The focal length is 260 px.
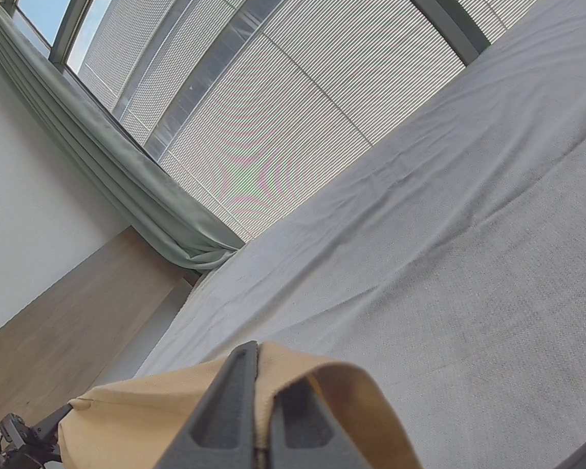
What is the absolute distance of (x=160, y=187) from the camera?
3.774 feet

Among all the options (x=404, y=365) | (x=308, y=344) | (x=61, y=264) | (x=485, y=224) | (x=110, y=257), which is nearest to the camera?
(x=404, y=365)

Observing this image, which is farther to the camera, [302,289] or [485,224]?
[302,289]

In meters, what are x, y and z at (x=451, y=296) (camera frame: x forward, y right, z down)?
(0.253, 0.162, 0.065)

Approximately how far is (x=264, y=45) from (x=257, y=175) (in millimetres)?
562

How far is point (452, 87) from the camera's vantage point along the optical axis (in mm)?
672

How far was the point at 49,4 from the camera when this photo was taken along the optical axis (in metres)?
0.852

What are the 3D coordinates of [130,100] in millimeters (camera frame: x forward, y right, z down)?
(1099, -828, -681)

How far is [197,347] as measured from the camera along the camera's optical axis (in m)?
0.646

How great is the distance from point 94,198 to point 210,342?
3.660 feet

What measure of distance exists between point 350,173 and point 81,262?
1.174 meters

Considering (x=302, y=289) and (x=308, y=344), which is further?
(x=302, y=289)

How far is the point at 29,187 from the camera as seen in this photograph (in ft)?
3.014

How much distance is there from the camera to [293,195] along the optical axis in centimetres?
119.8

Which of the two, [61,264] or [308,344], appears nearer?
[308,344]

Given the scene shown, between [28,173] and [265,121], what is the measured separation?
1.262m

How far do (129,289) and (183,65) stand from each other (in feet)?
3.472

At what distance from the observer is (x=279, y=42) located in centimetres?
89.1

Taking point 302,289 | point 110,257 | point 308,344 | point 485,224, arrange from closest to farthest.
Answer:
1. point 485,224
2. point 308,344
3. point 302,289
4. point 110,257

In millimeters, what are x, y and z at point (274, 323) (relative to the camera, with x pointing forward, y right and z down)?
(480, -33, 164)

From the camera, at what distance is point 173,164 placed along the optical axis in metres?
1.236

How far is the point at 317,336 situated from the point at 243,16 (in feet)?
3.813

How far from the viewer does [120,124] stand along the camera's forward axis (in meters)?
1.163
